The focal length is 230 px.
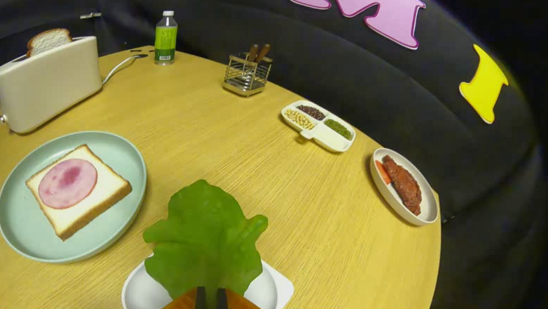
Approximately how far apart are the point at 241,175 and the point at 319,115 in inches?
11.31

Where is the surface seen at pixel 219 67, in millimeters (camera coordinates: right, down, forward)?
(-144, -310, 646)

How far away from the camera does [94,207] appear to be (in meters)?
0.178

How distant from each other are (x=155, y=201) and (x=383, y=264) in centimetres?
33.8

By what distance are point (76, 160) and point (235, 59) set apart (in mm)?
378

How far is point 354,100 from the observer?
608mm

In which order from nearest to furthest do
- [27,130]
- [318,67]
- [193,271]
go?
1. [193,271]
2. [27,130]
3. [318,67]

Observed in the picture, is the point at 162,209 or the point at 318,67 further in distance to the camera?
the point at 318,67

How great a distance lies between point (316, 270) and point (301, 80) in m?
0.573

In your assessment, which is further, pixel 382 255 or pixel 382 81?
pixel 382 81

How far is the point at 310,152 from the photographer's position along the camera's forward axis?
0.429 m

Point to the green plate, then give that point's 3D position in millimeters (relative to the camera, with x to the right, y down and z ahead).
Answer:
(26,236), at (-264, 85, 123)

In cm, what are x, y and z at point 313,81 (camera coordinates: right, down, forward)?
(12.3, -24.2, 63.3)

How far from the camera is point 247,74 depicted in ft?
1.593

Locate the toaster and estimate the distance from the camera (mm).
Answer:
[48,84], 236 mm

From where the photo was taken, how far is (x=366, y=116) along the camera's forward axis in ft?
2.024

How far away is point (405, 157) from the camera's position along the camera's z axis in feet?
2.022

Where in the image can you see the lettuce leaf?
(205, 236)

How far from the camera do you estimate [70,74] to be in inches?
10.92

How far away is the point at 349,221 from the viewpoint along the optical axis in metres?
0.321
